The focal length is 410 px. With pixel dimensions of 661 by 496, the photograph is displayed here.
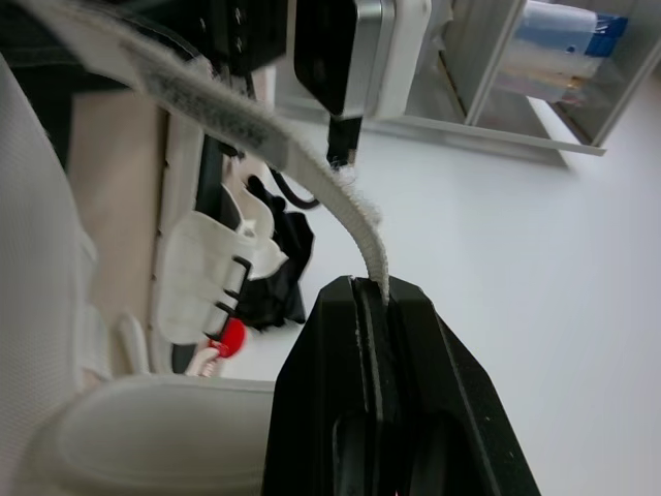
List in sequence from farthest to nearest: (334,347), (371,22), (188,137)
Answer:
(188,137) → (371,22) → (334,347)

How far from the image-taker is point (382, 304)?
2.95 inches

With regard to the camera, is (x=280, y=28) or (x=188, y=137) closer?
(x=280, y=28)

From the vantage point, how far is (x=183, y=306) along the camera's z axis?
0.304 m

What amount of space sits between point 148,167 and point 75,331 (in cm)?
16.0

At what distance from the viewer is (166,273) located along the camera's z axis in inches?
11.62

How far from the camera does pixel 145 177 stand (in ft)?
0.854

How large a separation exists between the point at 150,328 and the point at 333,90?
0.256 meters

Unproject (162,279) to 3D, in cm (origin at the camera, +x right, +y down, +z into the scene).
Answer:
(-12.4, 2.3, 29.6)

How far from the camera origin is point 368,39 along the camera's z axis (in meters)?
0.114

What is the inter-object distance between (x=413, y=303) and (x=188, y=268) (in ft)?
0.827

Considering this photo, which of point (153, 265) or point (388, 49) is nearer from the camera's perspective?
point (388, 49)

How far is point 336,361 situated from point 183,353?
1.032 feet

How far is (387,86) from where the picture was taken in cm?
13.0

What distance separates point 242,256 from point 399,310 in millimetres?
231

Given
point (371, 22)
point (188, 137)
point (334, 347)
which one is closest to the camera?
point (334, 347)

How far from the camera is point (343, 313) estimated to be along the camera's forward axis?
71 millimetres

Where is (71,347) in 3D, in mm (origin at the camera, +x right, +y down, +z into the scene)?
(-78, 30, 119)

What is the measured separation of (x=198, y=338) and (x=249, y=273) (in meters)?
0.070

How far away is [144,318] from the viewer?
0.300 metres

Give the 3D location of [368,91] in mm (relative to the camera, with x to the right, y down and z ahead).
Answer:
(12, -51, 130)

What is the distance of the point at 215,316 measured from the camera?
30.7 cm

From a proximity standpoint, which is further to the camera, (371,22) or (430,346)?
(371,22)
